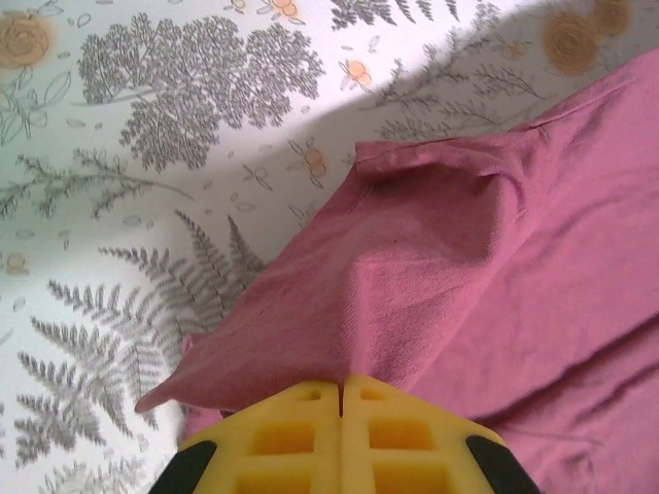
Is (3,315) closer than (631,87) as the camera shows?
Yes

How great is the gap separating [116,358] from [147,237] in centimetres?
6.5

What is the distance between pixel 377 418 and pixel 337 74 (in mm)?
214

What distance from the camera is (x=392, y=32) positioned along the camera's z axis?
24.7cm

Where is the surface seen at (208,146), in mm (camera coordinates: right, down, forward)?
(-69, -56, 222)

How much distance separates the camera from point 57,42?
0.211 meters

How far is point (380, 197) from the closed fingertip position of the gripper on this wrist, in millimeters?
127

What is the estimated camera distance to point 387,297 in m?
0.118

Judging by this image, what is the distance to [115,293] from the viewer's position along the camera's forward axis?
20.8 centimetres

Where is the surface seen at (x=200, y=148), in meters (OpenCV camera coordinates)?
(-0.073, -0.055, 0.221)

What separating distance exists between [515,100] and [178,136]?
0.211 metres

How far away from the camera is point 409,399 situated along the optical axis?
0.255 feet

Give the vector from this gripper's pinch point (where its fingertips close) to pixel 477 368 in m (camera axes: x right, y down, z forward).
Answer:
(0.084, 0.038, 0.144)

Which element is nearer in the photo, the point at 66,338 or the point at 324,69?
the point at 66,338

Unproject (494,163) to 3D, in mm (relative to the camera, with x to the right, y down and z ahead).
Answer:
(70, -36, 172)

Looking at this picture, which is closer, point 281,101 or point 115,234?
point 115,234

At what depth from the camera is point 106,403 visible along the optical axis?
0.204 m

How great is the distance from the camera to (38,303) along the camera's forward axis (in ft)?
0.661

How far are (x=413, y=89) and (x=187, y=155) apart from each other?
141 mm

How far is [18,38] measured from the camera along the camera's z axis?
0.208 m

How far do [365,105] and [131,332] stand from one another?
0.183 metres

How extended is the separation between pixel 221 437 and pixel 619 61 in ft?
1.128

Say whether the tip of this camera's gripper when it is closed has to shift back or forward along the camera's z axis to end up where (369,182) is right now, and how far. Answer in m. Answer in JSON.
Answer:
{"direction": "forward", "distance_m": 0.115}

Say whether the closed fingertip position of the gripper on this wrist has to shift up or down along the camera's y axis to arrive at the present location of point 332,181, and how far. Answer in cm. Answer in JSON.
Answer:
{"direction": "up", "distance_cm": 7.3}

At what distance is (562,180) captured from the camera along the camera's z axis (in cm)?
22.5
